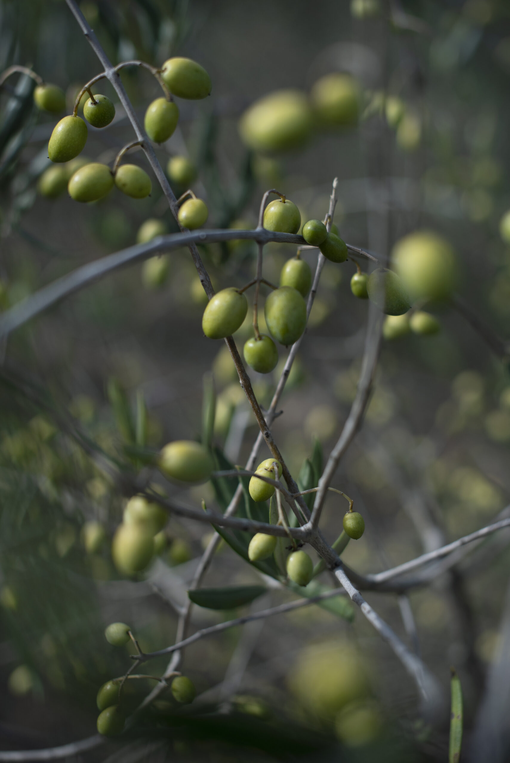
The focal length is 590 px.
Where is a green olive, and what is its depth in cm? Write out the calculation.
Location: (286, 314)
Opposite edges: (283, 286), (288, 345)
Apparent span = sqrt((288 - 283)^2 + (345 - 286)^2) = 59 px
Real span ≈ 1.8 cm
Depth = focal length * real span / apparent span = 590 * 1.8 / 59 = 18.0 cm
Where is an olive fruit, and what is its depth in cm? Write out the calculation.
Location: (277, 122)
Opposite edges: (241, 136), (309, 108)
Apparent span = sqrt((309 - 241)^2 + (136 - 108)^2) = 74 px
Real span ≈ 2.1 cm
Depth = focal length * real span / apparent span = 590 * 2.1 / 74 = 16.7 cm
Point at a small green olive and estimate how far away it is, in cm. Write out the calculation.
Location: (224, 313)
Opposite edges: (208, 336), (238, 291)
Apparent span = sqrt((238 - 208)^2 + (336 - 291)^2) = 54 px
Real span ≈ 1.6 cm
Depth = focal length * real span / apparent span = 590 * 1.6 / 54 = 17.5 cm
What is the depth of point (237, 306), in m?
0.175
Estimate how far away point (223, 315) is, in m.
0.175
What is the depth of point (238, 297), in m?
0.175
